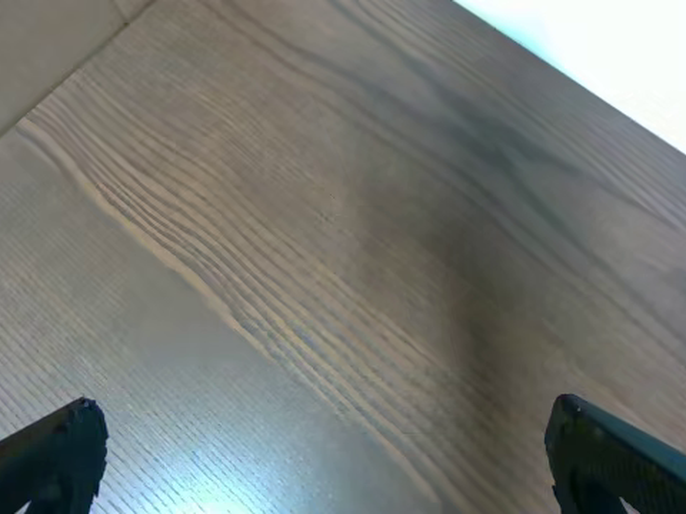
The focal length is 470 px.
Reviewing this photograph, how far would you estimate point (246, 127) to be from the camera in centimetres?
39.8

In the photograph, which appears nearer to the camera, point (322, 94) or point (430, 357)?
point (430, 357)

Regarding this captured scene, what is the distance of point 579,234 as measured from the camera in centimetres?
38.9

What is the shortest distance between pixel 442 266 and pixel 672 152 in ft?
0.757

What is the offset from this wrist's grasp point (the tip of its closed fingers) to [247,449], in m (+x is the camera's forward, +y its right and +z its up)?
(0.234, -0.062, -0.104)

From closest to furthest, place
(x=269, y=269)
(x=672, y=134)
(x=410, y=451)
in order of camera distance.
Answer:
(x=410, y=451) < (x=269, y=269) < (x=672, y=134)

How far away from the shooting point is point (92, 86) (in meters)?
0.402

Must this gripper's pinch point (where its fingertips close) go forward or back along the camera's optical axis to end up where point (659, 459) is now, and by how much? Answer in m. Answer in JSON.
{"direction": "back", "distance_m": 0.026}

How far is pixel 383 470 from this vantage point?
331 millimetres

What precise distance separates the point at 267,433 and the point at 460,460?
5.51 inches

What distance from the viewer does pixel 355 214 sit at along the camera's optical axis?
38.2cm

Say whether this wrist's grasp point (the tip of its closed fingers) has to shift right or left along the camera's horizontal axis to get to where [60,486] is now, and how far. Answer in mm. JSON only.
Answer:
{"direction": "left", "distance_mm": 43}

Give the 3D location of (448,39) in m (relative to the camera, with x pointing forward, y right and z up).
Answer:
(0.434, 0.097, 0.202)

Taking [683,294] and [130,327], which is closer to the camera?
[130,327]

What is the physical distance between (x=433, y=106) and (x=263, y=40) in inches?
6.59

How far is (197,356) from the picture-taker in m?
0.344

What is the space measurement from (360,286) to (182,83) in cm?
24.2

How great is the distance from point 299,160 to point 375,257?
10.5 cm

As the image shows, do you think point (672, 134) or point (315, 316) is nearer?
point (315, 316)

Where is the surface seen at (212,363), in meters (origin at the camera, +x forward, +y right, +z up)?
(0.343, -0.099, -0.080)

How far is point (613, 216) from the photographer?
395mm

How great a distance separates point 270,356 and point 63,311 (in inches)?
6.51

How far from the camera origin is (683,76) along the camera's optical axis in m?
0.361

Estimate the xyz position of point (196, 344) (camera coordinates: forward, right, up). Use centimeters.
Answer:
(34.6, -11.1, -6.7)

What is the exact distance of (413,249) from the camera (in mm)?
377

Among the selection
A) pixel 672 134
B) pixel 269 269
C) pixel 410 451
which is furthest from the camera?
pixel 672 134

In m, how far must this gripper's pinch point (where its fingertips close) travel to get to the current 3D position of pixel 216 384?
0.267
